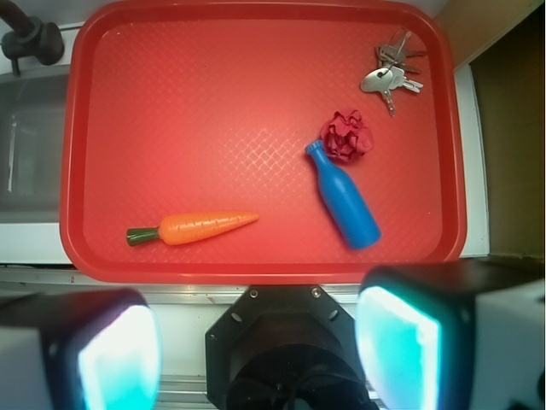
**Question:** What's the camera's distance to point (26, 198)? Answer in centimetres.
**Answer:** 28.4 cm

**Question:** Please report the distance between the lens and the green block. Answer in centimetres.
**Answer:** not in view

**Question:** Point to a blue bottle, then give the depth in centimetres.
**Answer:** (346, 197), 26.5 cm

